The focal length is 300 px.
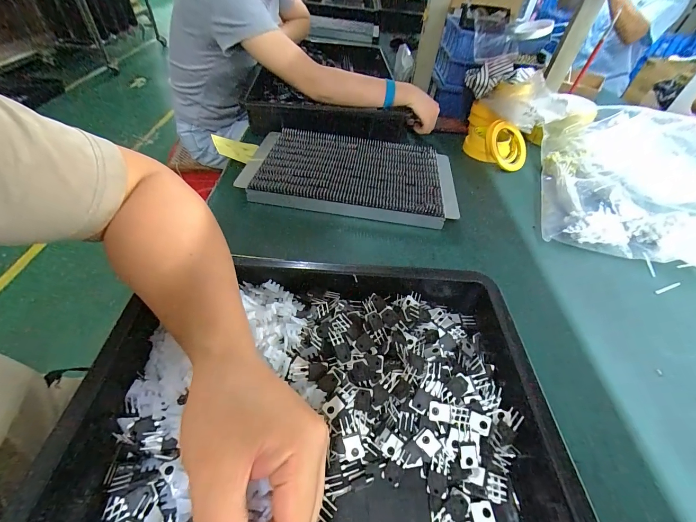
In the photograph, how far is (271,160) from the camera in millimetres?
562

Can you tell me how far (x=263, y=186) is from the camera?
0.50 m

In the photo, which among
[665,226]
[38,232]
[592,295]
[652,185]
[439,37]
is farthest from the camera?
[439,37]

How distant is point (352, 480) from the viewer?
0.834 ft

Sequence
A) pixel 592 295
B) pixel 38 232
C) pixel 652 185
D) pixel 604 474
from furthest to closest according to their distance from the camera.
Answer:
pixel 652 185 → pixel 592 295 → pixel 604 474 → pixel 38 232

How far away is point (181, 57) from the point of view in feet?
2.54

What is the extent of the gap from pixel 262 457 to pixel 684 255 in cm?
72.2

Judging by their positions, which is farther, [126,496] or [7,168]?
[126,496]

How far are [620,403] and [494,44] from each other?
782mm

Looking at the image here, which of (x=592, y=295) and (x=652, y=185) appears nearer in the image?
(x=592, y=295)

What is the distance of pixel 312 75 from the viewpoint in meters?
0.68

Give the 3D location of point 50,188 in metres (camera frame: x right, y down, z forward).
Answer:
(-0.214, -0.052, 0.219)

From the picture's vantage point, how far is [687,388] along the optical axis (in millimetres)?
356

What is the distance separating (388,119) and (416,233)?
0.34 m

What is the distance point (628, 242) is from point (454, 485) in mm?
502

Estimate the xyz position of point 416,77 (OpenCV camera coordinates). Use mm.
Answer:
(213, -577, 953)

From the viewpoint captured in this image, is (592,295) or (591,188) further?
(591,188)

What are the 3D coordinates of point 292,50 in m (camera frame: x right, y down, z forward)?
(-0.114, -0.431, 0.622)

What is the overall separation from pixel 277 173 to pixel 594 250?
0.55 m

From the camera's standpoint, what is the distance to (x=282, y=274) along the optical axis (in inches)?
14.78

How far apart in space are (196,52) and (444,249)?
76.1cm

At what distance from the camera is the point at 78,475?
9.41 inches

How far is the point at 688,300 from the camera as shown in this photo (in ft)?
1.49
